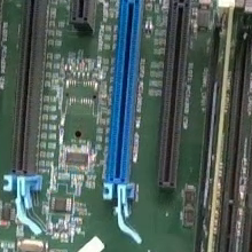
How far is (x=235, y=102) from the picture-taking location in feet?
0.635

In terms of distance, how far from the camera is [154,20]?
0.203 metres

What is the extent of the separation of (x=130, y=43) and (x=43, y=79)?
1.65 inches

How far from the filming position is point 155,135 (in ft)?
0.650

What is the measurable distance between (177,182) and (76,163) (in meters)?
0.045

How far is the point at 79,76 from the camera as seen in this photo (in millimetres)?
204

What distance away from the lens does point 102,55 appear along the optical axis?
0.204 metres

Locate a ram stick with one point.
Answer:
(214, 167)

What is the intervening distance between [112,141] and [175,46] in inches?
1.90

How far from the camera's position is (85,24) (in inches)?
7.77

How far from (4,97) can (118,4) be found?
0.063 metres

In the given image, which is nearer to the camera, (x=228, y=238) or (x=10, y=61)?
(x=228, y=238)

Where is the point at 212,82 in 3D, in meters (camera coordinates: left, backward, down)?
(-0.037, -0.196, -0.019)

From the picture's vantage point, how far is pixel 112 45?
0.204m

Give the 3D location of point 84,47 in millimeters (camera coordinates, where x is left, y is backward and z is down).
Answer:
(18, -205, -33)

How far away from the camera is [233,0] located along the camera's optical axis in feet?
0.585
